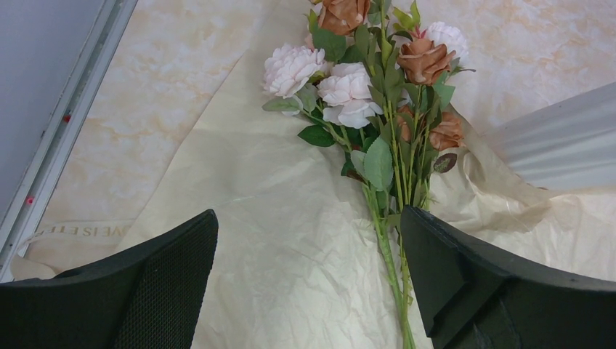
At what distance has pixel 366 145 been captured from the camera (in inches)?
12.01

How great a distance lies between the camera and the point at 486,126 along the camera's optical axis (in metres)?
0.40

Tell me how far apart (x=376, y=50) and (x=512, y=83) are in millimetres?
249

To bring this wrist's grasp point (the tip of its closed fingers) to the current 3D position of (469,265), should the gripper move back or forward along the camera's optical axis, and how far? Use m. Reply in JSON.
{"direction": "back", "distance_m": 0.064}

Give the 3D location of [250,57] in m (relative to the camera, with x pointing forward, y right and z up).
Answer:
(0.357, -0.072, 0.133)

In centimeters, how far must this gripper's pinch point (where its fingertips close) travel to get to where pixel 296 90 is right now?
17.7

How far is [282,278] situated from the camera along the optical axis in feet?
1.07

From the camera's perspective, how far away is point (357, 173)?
33.8 centimetres

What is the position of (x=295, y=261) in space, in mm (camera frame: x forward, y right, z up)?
(330, -19, -91)

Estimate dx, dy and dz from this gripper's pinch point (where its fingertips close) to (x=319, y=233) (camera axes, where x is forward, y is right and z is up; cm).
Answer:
(19.0, 0.7, -4.4)

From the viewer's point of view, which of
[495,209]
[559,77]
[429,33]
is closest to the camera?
[429,33]

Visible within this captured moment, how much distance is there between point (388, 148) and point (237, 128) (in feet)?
0.53

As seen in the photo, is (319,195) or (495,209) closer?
(319,195)

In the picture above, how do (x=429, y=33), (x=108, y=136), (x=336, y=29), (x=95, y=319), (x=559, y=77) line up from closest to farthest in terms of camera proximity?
1. (x=95, y=319)
2. (x=336, y=29)
3. (x=108, y=136)
4. (x=429, y=33)
5. (x=559, y=77)

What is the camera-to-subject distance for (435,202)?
1.192 feet

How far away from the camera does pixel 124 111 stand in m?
0.33

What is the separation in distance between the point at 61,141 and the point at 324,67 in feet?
0.92

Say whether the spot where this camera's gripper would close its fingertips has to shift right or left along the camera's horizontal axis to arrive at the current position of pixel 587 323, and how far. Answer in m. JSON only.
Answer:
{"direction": "right", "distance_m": 0.047}

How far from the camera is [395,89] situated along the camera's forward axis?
28.9cm

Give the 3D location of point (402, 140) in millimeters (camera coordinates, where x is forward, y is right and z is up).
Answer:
(303, 86, 33)

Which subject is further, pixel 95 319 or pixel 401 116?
pixel 401 116

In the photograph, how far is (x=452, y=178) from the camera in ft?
1.24

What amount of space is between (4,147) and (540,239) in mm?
572

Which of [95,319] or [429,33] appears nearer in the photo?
[95,319]

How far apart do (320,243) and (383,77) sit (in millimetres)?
180

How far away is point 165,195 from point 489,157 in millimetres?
340

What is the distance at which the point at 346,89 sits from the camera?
0.29 m
